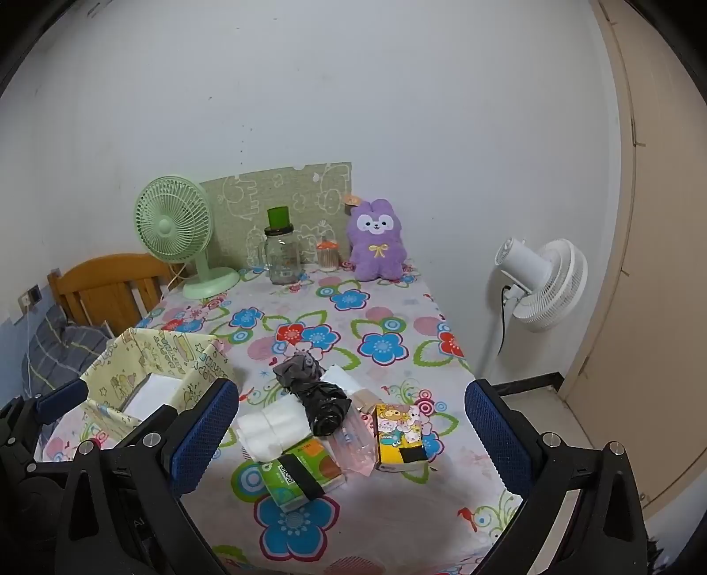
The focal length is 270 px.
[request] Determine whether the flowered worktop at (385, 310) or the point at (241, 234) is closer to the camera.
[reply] The flowered worktop at (385, 310).
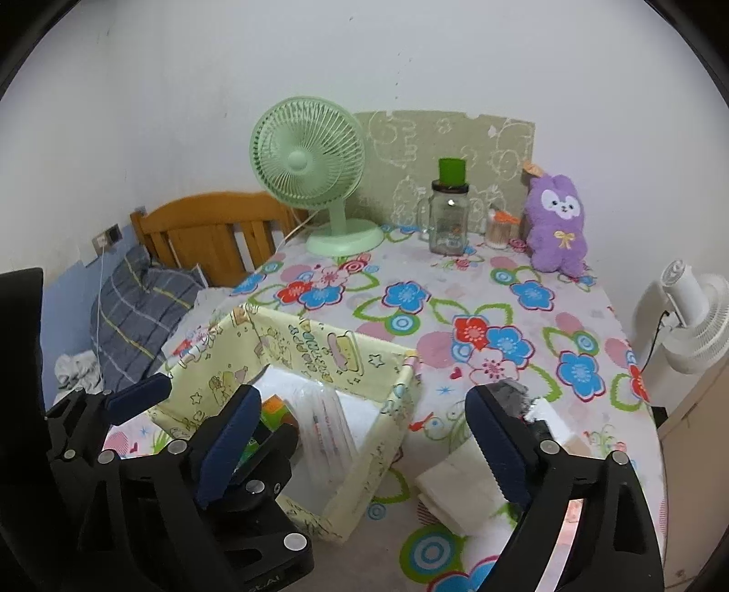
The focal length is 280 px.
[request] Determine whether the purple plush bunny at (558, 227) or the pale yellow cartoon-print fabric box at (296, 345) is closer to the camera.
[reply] The pale yellow cartoon-print fabric box.
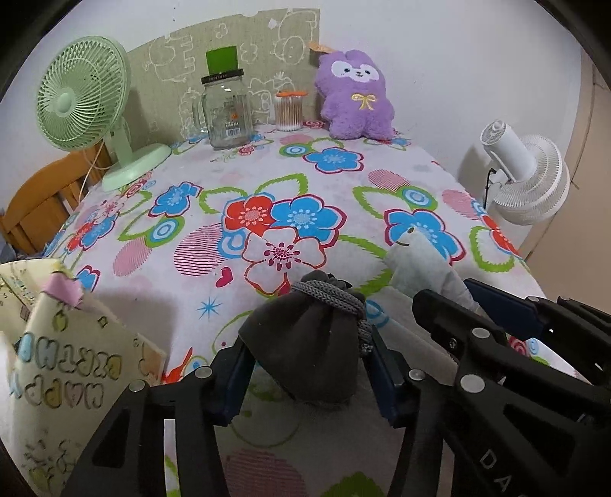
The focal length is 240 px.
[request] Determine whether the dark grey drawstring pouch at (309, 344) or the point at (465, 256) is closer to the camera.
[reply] The dark grey drawstring pouch at (309, 344).
